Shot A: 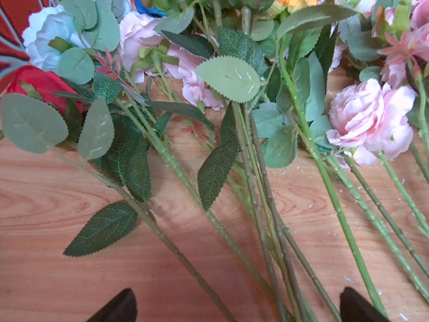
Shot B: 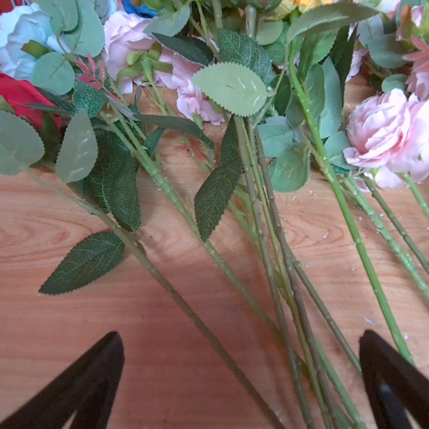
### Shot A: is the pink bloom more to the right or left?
right

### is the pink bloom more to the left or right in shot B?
right

